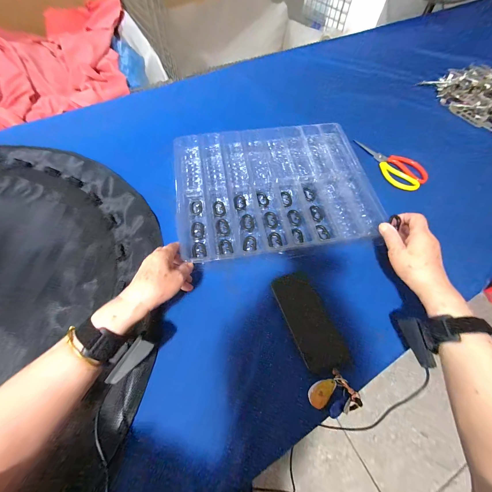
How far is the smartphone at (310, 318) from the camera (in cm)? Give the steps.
Opposite edges: (282, 275), (331, 373)
Actual size parallel to the image plane ≈ 19.5 cm
Size in the image = √((331 - 282)² + (373 - 275)²) = 110 px
Focal length ≈ 220 px
Distance = focal length · actual size / size in the image = 220 · 19.5 / 110 = 39.0 cm
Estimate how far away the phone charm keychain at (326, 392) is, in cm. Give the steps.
Opposite edges: (312, 406), (348, 383)
Actual size parallel to the image plane ≈ 6.6 cm
Size in the image = √((348 - 312)² + (406 - 383)²) = 43 px
Distance = focal length · actual size / size in the image = 220 · 6.6 / 43 = 33.8 cm
